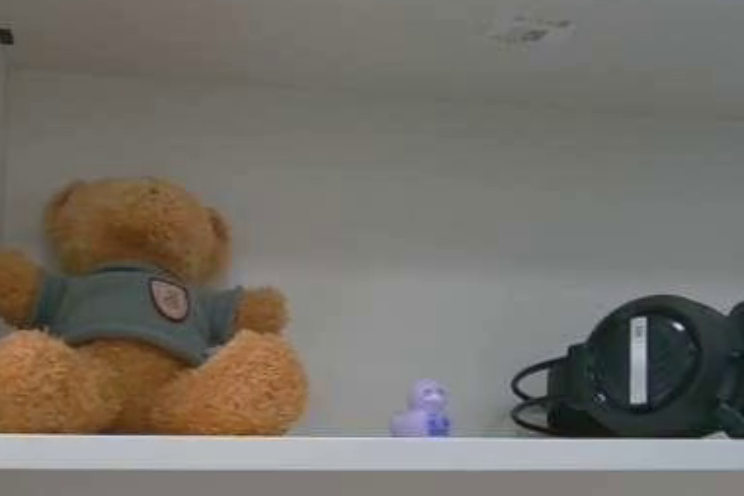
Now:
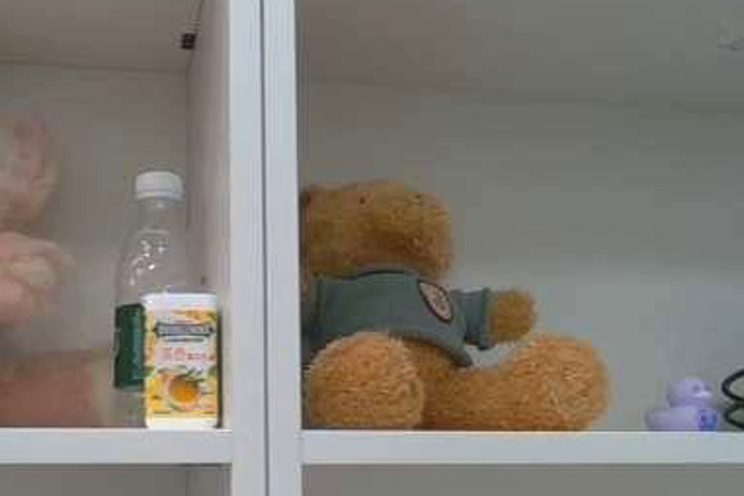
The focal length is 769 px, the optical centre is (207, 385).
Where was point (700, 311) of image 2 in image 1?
[501, 311]
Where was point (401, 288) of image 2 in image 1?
[129, 286]
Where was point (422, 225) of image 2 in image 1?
[155, 221]
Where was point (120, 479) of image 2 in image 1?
out of view
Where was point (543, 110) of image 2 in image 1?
[339, 104]
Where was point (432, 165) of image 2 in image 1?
[217, 160]
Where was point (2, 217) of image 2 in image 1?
out of view
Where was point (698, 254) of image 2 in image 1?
[501, 253]
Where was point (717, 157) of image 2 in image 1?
[524, 153]
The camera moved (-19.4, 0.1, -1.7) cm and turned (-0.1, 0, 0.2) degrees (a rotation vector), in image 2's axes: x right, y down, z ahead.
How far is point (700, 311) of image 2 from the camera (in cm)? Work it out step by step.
In image 1: (501, 311)
Lens distortion: small
Without the rotation = (501, 311) rotated by (0.1, 0, -0.2) degrees = (501, 309)
Disparity in x = 501 − 700 = -199 px
Pixels from centre = 501 − 207 = 294 px
Depth = (focal length × move right − pixels from centre × move ahead) ÷ disparity = (769 × (-19.4) − 294 × (-1.7)) ÷ (-199) = (-14918.6 − (-499.8)) ÷ (-199) = -14418.8 ÷ (-199) = 72.5 cm
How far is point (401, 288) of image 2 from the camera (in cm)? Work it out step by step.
In image 1: (129, 286)
Lens distortion: small
Without the rotation = (129, 286) rotated by (0.1, 0, -0.2) degrees = (129, 285)
Disparity in x = 129 − 401 = -272 px
Pixels from centre = 129 − 207 = -78 px
Depth = (focal length × move right − pixels from centre × move ahead) ÷ disparity = (769 × (-19.4) − (-78) × (-1.7)) ÷ (-272) = (-14918.6 − 132.6) ÷ (-272) = -15051.2 ÷ (-272) = 55.3 cm
